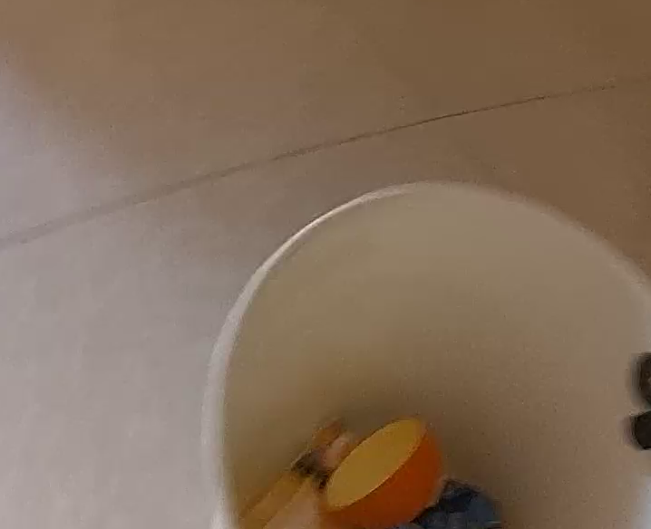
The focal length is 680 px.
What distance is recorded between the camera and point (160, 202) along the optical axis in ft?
1.941

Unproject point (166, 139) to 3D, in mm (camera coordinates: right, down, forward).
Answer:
(-151, -125, 636)

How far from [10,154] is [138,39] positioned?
0.710ft

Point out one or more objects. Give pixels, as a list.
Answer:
- white bin (451,269)
- orange peel (387,477)

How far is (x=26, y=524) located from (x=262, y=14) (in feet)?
2.074

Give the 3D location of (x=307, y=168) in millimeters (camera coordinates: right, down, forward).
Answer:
(-16, -92, 646)

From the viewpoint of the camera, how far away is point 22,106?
632 millimetres

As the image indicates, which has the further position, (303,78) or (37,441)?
(303,78)

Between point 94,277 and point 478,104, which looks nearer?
point 94,277

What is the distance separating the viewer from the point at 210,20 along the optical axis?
0.760 m

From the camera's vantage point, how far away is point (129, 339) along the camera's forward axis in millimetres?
511

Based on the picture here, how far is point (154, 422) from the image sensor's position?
47.7 centimetres

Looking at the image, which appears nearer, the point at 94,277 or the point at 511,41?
the point at 94,277

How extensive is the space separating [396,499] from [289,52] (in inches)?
21.23

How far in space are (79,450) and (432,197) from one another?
0.311 m

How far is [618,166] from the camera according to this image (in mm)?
761

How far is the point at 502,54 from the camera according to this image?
83.7 centimetres

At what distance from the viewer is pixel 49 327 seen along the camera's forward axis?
50.1 centimetres
